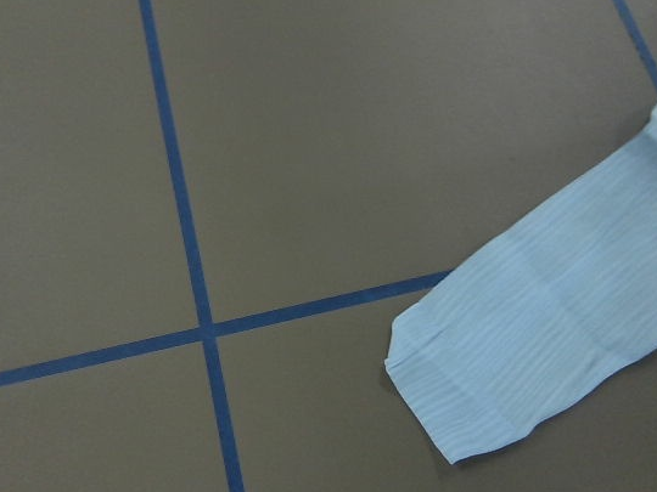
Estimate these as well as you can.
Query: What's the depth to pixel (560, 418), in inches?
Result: about 15.4 inches
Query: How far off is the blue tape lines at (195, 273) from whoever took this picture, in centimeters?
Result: about 41.6 centimeters
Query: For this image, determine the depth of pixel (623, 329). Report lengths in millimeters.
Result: about 398 millimeters
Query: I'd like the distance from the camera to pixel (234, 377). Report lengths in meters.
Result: about 0.396 meters
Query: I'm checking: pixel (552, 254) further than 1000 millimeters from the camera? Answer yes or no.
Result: no
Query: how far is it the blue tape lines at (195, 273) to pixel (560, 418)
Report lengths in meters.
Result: about 0.278 meters
